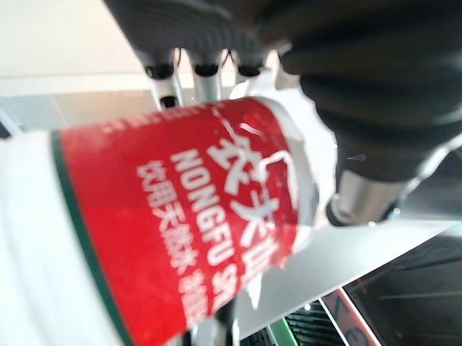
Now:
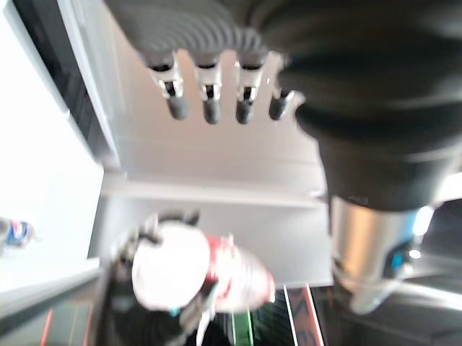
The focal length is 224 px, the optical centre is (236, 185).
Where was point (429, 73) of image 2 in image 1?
on the gripper
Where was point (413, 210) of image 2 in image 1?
on the gripper
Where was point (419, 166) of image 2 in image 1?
on the gripper
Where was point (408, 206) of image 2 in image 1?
on the gripper
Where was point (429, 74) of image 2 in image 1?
on the gripper
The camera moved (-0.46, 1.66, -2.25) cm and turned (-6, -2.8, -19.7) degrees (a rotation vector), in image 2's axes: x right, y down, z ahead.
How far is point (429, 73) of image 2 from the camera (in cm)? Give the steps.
Same point in image 1: it moves with the camera, so can't triangulate
Depth ≈ 4.7 cm
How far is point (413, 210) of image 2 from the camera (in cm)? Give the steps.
Same point in image 1: it moves with the camera, so can't triangulate
Depth ≈ 7.6 cm
